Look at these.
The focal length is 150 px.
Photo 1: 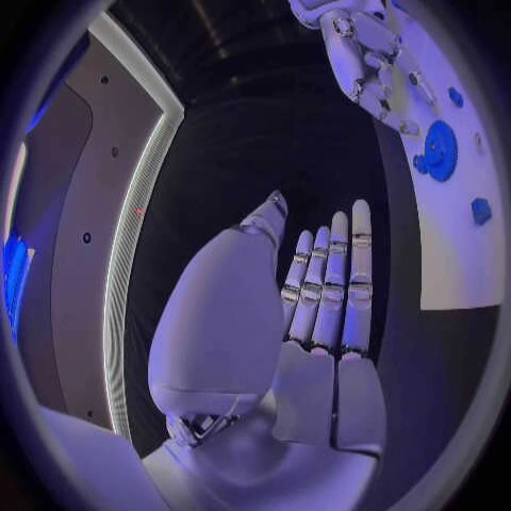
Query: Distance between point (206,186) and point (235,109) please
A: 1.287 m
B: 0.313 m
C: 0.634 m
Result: C
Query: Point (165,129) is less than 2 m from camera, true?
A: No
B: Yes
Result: B
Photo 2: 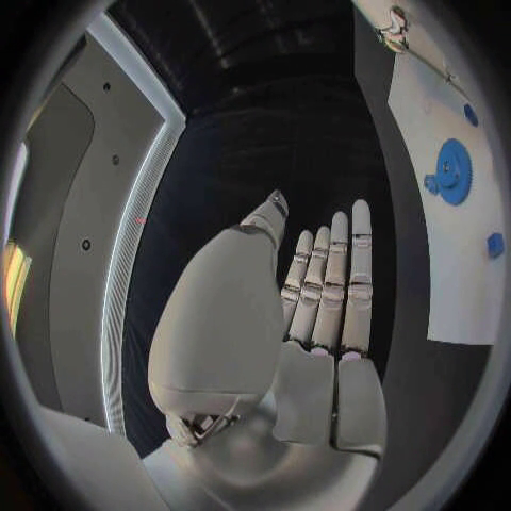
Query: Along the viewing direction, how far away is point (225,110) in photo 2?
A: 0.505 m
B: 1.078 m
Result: B
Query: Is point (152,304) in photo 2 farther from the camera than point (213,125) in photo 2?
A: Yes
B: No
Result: B
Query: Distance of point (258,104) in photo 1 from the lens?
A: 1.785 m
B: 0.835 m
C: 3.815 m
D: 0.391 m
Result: B
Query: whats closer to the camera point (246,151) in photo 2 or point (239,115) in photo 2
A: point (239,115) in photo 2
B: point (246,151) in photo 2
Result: B
